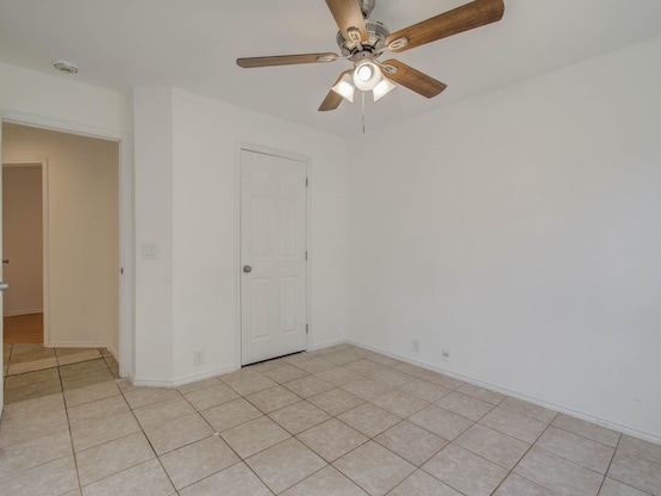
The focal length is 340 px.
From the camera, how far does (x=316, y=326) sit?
3906mm

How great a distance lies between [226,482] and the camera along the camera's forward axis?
176 cm

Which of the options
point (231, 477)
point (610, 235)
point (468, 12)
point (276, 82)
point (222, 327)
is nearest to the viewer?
point (468, 12)

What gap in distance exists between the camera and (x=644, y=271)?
2.13 meters

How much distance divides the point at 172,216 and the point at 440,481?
104 inches

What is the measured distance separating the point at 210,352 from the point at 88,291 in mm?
1912

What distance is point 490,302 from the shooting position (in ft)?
9.34

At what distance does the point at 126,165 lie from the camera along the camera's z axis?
3.00m

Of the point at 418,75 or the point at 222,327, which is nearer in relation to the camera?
the point at 418,75

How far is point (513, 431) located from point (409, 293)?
58.2 inches

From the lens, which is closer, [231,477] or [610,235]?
[231,477]

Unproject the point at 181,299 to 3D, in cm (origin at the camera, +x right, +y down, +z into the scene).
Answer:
(-127, 44, 296)

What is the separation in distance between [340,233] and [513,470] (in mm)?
2800

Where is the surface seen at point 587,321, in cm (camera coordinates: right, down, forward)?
(177, 50, 234)

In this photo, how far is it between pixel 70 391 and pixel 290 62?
9.78ft

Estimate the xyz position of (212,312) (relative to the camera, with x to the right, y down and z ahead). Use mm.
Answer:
(-1066, 588, 3141)

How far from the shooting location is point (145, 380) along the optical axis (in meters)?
2.90

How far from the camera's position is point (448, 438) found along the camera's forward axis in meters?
2.16

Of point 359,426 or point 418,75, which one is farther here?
point 359,426

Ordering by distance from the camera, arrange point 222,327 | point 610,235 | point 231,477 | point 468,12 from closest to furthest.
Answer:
point 468,12 → point 231,477 → point 610,235 → point 222,327

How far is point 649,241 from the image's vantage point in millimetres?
2111

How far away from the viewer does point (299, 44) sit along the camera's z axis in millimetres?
2175

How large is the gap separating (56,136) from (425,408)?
4721mm
